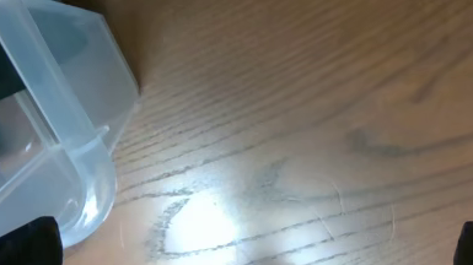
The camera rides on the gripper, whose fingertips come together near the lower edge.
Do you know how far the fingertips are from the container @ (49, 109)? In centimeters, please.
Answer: 9.1 cm
